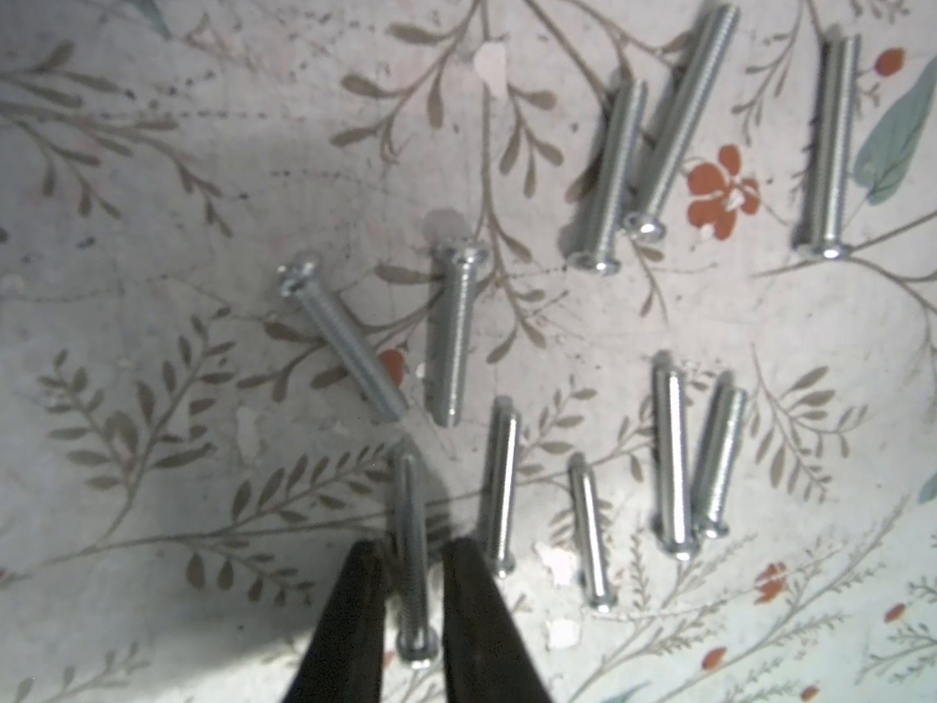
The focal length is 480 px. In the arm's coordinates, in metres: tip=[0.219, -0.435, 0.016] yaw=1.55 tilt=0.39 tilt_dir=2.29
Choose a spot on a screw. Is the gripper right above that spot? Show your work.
Screw: pixel (300, 276)
Spot straight below the gripper: (405, 563)
Offset right in the picture ≈ -0.018 m
Offset up in the picture ≈ 0.056 m
Picture right, in the arm's axes = (cos(yaw), sin(yaw)) = (cos(1.55), sin(1.55)) = (0.021, 1.000)
Picture up, in the arm's axes = (-sin(yaw), cos(yaw)) = (-1.000, 0.021)
Move = offset right * picture right + offset up * picture up = -0.018 * (0.021, 1.000) + 0.056 * (-1.000, 0.021) = (-0.056, -0.017) m
Goal = tip + move = (0.219, -0.435) + (-0.056, -0.017) = (0.163, -0.452) m
Length of the move = sqrt((-0.056)^2 + (-0.017)^2) = 0.059 m
Lined up (within 0.02 m)? 0.059 >= 0.02, so no
